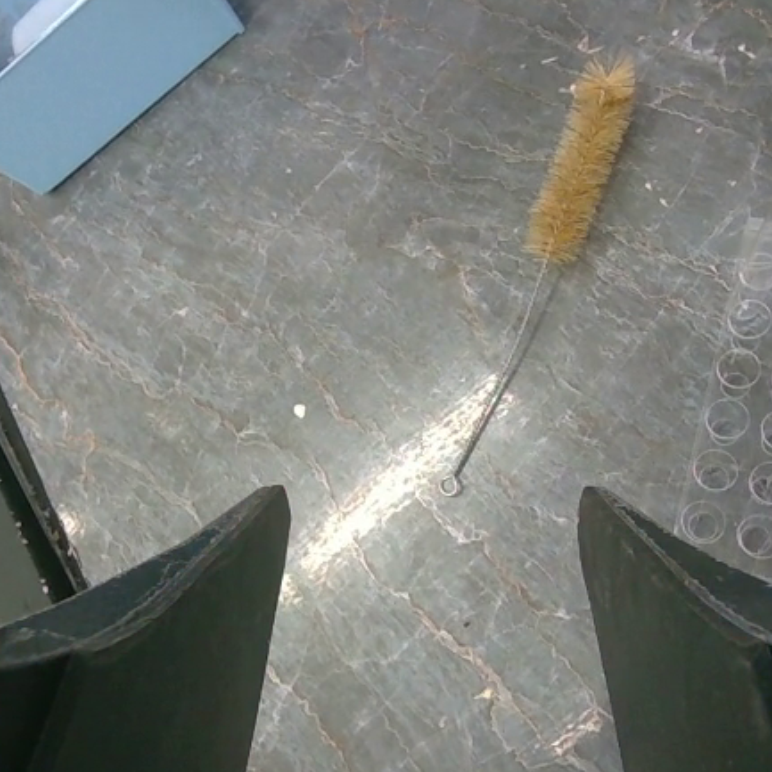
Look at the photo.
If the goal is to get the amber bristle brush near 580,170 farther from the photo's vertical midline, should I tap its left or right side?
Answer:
left
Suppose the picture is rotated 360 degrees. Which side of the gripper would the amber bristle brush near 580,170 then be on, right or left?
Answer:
right
